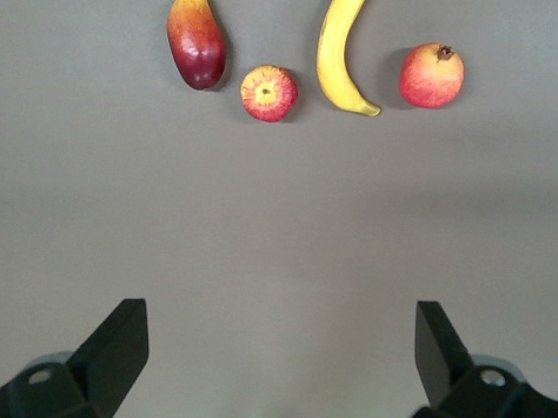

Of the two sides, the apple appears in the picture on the right.
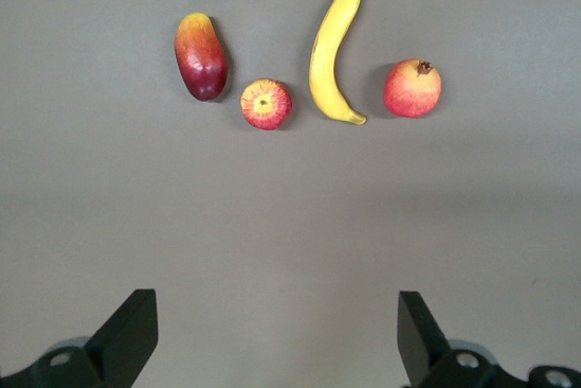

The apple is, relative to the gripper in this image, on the right.
